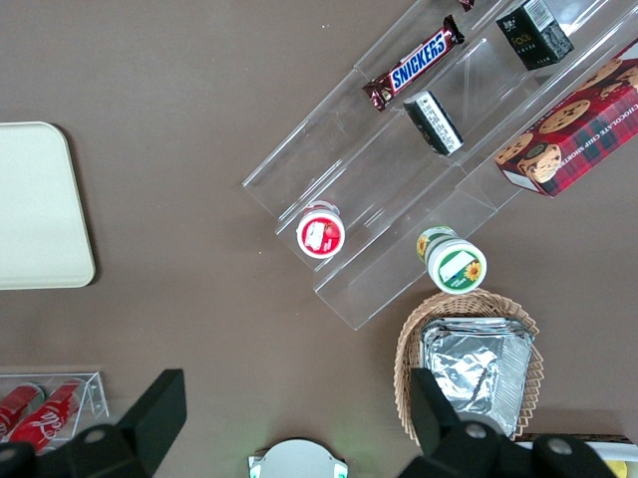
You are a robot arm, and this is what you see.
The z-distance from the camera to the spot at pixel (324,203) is forty-seven centimetres.
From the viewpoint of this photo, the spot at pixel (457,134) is forty-two centimetres away.
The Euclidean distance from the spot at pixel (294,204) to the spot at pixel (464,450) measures fifty-two centimetres.
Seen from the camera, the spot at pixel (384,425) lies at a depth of seventy-one centimetres.
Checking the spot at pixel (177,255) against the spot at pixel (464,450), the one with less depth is the spot at pixel (464,450).
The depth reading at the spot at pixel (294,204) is fifty-nine centimetres.
